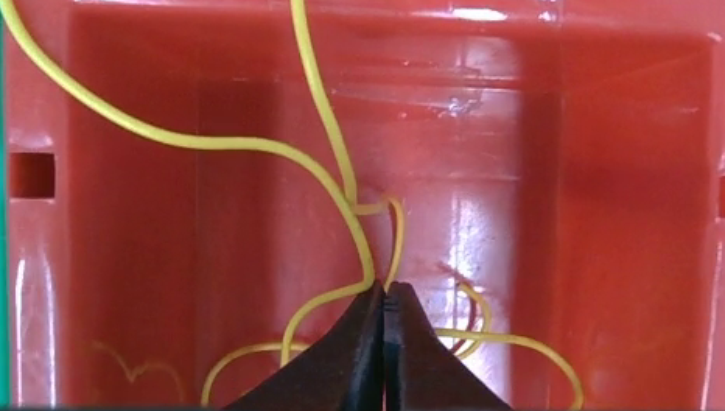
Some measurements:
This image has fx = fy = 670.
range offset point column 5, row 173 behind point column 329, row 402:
2.1 centimetres.
